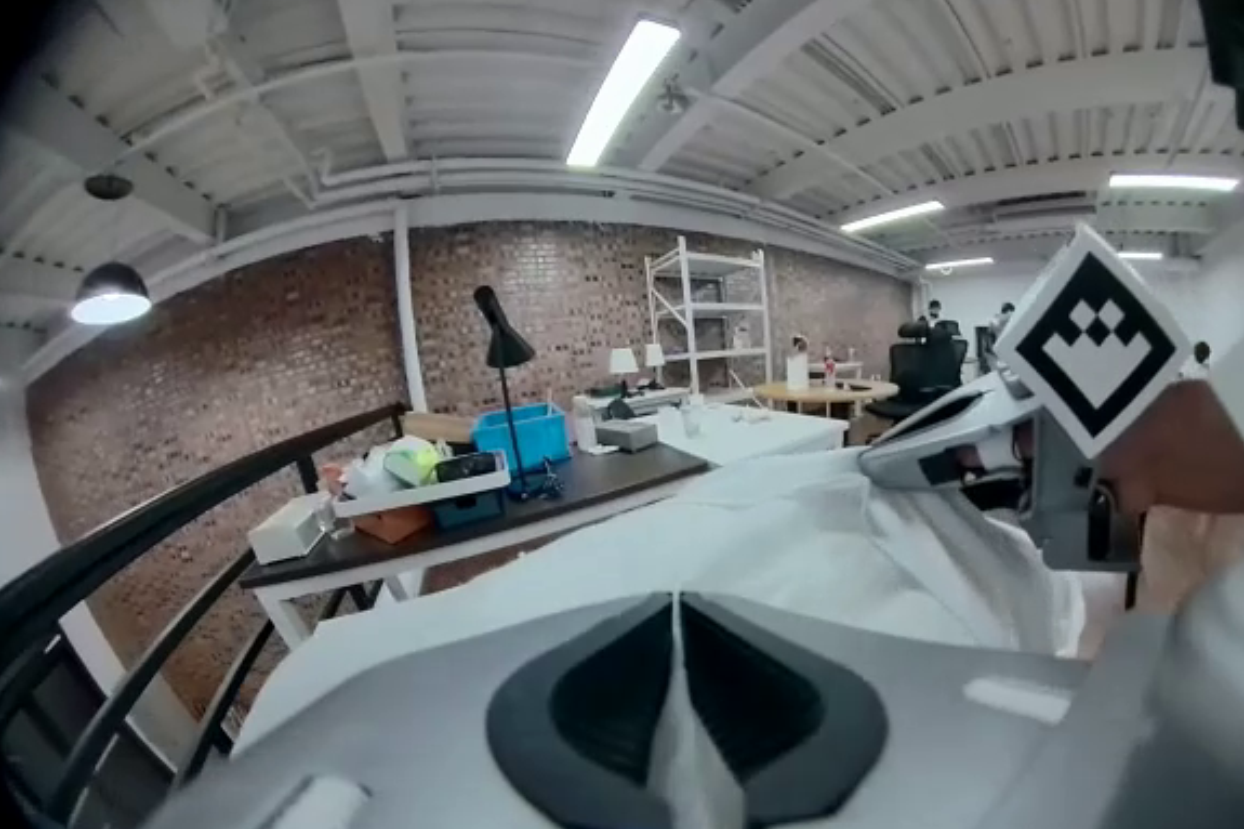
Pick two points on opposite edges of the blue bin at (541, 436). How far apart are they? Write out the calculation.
Actual size ≈ 27.7 cm
Edges: (479, 447), (566, 430)
Size in the image = √((566 − 479)² + (447 − 430)²) = 89 px
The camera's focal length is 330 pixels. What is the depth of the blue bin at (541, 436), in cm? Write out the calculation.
Depth = focal length × actual size / size in the image = 330 × 27.7 / 89 = 102.7 cm
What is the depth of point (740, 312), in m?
3.447
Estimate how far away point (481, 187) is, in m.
2.127
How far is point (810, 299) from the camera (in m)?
4.139
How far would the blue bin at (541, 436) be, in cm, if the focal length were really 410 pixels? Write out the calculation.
Depth = focal length × actual size / size in the image = 410 × 27.7 / 89 = 127.6 cm
